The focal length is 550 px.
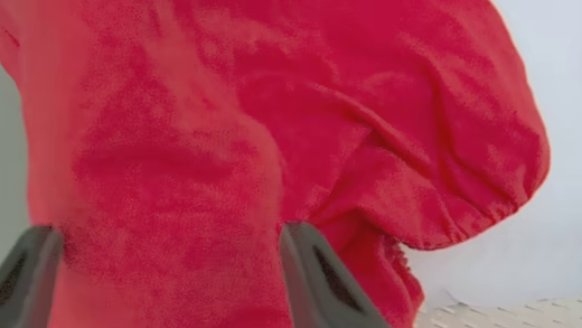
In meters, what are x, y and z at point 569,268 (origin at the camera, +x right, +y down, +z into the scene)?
(0.111, 0.043, 0.249)

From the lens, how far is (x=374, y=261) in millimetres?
174

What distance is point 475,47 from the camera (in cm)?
19.5

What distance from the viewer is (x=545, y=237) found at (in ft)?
0.825

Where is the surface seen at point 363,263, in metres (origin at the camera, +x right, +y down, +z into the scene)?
(0.021, 0.031, 0.174)

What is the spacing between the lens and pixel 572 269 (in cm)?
24.9

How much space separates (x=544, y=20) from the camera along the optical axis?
0.894 ft

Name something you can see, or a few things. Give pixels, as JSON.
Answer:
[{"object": "red clothing", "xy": [250, 94]}]

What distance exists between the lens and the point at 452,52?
0.642 ft

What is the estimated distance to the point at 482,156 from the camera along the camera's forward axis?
192 millimetres

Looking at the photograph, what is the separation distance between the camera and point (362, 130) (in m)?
0.177
